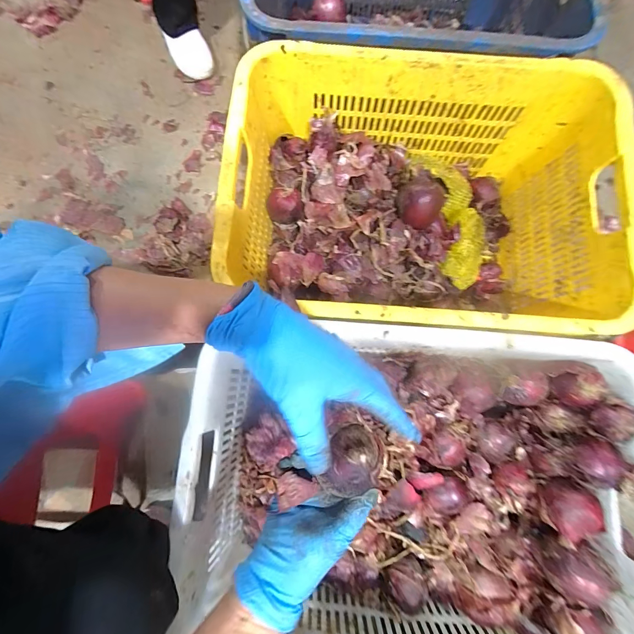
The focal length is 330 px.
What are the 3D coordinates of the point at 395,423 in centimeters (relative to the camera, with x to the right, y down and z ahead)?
(6.3, 8.6, 26.3)

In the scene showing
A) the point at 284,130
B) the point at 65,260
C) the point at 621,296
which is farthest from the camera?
the point at 284,130

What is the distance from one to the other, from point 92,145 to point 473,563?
119.6 centimetres

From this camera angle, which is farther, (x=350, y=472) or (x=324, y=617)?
(x=324, y=617)

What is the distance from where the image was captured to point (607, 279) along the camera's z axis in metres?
0.488

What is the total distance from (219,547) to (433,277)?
58.3cm

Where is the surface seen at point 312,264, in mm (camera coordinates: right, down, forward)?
(-8, -102, 632)

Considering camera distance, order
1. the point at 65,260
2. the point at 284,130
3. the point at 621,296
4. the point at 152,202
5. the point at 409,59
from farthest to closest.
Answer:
the point at 152,202
the point at 284,130
the point at 409,59
the point at 621,296
the point at 65,260

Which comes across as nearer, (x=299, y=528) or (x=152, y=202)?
(x=299, y=528)

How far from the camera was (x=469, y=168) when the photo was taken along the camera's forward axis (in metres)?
0.732

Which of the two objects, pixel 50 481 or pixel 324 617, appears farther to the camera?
pixel 50 481

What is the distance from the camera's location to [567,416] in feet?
1.585

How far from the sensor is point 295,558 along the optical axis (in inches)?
11.02

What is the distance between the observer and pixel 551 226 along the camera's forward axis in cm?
61.0

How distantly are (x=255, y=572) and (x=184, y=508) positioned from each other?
0.157 meters

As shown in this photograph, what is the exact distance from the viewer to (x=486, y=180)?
74.0 cm

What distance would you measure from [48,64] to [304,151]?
782 mm

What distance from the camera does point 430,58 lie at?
0.519m

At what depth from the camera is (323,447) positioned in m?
0.239

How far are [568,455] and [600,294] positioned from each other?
0.805 ft

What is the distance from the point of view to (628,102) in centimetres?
50.3

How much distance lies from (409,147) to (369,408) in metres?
0.629

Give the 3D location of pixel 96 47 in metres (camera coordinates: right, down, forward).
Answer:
(-0.580, -0.709, 0.856)
